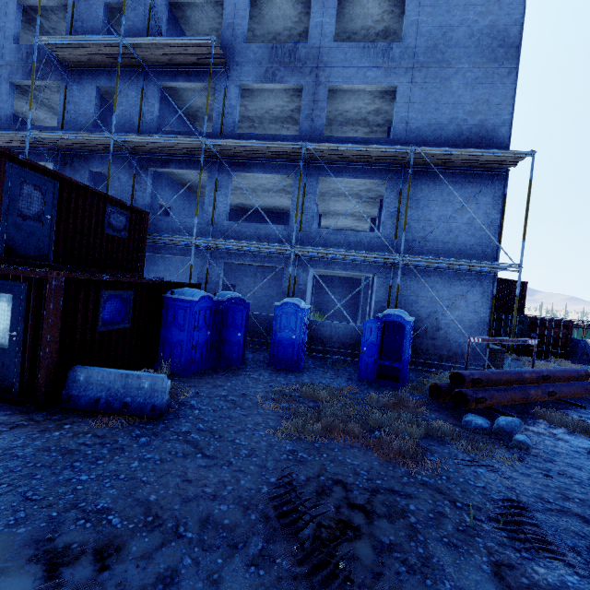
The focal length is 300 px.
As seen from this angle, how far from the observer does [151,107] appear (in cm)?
1384

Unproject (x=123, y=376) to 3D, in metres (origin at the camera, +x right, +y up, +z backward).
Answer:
(-3.38, -1.61, -5.83)

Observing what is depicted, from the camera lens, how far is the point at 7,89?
14.9 m

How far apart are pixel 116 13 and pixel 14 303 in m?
18.3

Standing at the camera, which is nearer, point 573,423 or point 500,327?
point 573,423

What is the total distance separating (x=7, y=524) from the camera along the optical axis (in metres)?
3.07

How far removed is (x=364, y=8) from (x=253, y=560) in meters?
19.8

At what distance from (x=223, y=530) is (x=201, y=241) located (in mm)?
10621

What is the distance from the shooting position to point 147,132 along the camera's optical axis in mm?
13875

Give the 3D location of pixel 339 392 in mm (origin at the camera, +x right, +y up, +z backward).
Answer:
(1248, -2715, -8234)

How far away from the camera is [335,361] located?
11.0 m

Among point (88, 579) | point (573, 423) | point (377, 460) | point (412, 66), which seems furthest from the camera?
point (412, 66)

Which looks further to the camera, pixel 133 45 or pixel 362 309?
pixel 362 309

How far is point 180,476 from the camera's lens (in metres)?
4.09

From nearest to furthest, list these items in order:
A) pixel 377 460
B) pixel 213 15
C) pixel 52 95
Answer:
1. pixel 377 460
2. pixel 213 15
3. pixel 52 95

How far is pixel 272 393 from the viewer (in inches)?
303

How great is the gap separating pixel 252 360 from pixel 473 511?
788 cm

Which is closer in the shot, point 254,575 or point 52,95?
point 254,575

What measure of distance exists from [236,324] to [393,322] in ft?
17.9

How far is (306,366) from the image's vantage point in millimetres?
10812

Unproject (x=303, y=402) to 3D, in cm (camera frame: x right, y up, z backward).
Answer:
(22, -265, -729)

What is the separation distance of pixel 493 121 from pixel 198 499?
15645mm

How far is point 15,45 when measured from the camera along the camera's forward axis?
48.5 feet
